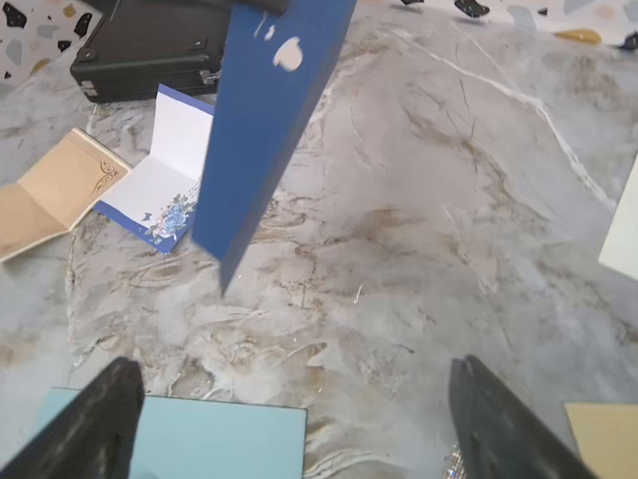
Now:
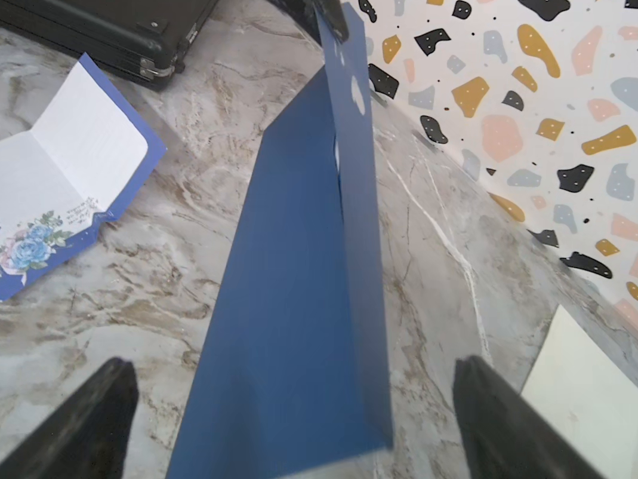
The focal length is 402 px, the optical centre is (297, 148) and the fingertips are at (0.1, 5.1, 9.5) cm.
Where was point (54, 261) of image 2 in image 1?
[189, 221]
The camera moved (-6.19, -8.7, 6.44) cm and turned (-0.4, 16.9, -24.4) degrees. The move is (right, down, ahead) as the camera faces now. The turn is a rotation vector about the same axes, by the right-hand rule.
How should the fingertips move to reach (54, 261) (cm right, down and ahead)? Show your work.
Match in image 1: (189, 221)
Lens distortion: small
Without the rotation = (189, 221) rotated by (0.4, -16.9, 24.4) degrees = (26, 143)
Shift in y = 143 − 261 = -118 px
Pixels from centre = 143 − 148 = -5 px
Depth = (focal length × move down − pixels from centre × move ahead) ÷ shift = (402 × (-8.7) − (-5) × 6.44) ÷ (-118) = (-3497.4 − (-32.2)) ÷ (-118) = -3465.2 ÷ (-118) = 29.4 cm
Right of the camera ≈ -17.8 cm
Down from the camera ≈ 7.8 cm
From the fingertips = (right, down, depth) − fingertips = (-17.8, 7.8, 29.4) − (0.1, 5.1, 9.5) = (-17.9, 2.7, 19.9) cm
Is that point where the fingertips would close? no
